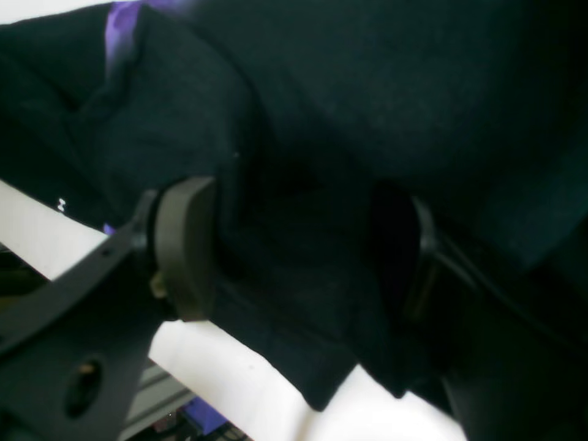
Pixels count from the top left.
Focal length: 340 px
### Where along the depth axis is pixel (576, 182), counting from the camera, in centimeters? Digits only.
9.0

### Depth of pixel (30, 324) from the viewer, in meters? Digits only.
0.057

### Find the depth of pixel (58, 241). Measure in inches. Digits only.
11.4

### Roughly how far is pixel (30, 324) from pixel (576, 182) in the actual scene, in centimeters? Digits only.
12.9

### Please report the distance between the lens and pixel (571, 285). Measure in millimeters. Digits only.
94

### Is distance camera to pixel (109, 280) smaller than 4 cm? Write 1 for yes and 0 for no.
0

